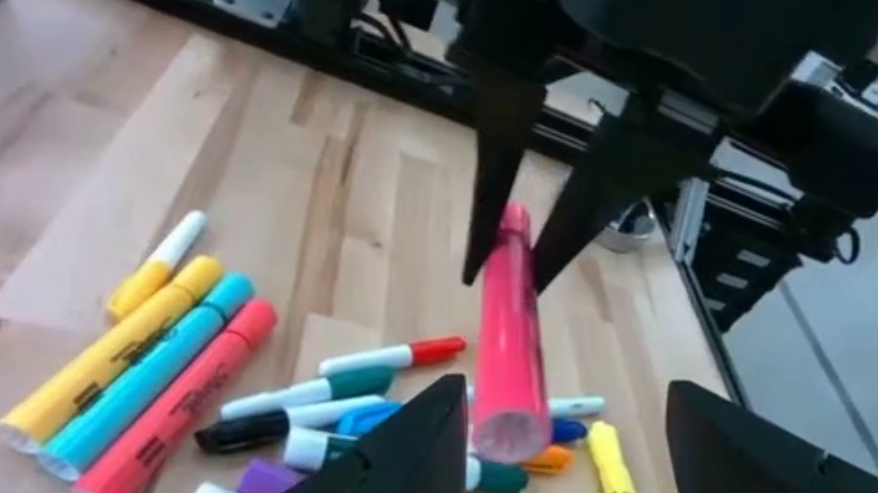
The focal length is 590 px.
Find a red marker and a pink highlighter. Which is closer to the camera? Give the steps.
Red marker: pixel (112, 483), depth ≈ 21.6 cm
Pink highlighter: pixel (510, 407), depth ≈ 13.9 cm
Depths: 13.9 < 21.6
Closer to the camera: pink highlighter
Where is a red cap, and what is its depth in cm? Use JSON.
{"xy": [253, 322], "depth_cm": 29.2}
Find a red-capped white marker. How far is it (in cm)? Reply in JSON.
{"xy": [430, 351], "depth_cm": 33.9}
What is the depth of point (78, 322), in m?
0.27
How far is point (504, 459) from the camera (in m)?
0.15
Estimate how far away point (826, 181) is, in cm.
17.2
